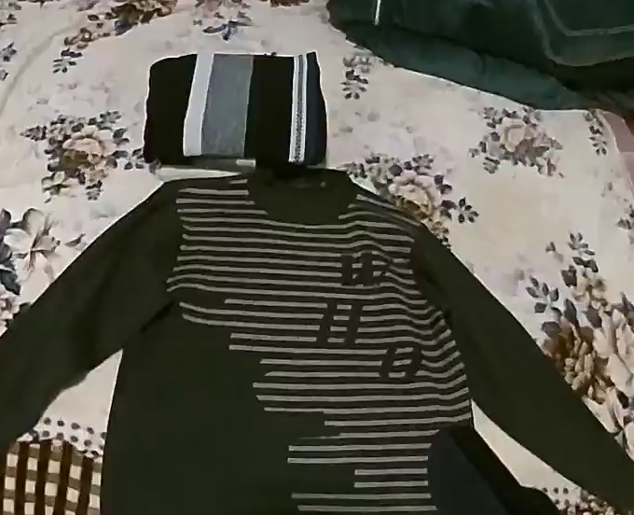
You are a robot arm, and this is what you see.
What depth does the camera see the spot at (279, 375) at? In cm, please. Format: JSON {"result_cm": 75.3}
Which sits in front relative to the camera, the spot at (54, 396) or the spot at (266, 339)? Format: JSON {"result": "spot at (54, 396)"}
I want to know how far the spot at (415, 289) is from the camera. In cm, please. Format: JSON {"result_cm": 85.4}
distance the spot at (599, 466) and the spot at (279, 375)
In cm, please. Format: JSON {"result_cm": 50.4}
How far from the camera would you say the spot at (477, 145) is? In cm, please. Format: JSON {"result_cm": 106.4}
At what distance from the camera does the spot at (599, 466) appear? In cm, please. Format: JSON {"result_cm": 73.9}
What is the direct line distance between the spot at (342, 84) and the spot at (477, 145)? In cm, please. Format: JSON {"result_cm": 28.8}
